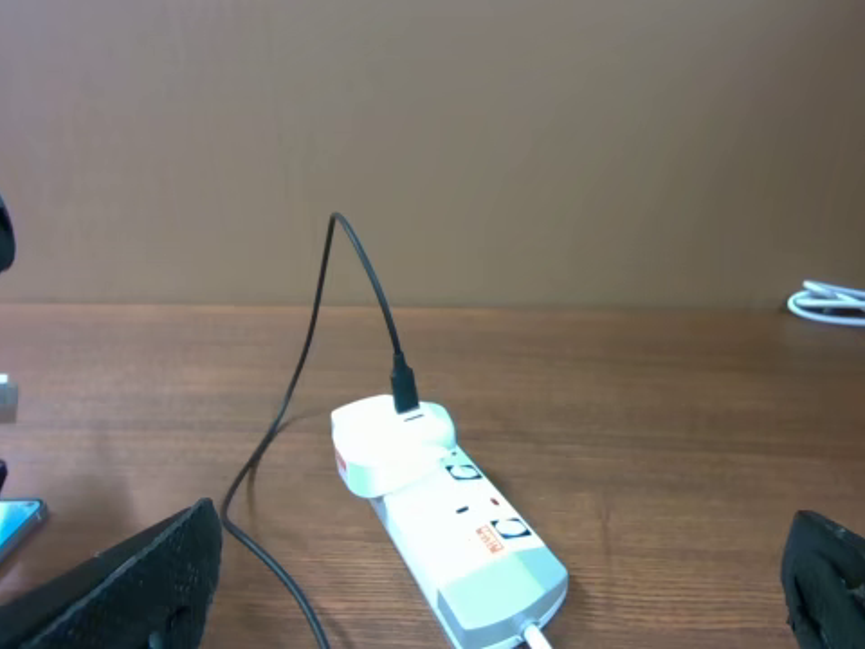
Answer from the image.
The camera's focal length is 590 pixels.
> Which of the phone at [17, 514] or the white adapter at [485, 568] is nearest the gripper's fingertips? Reply in plain English.
Closer one's the white adapter.
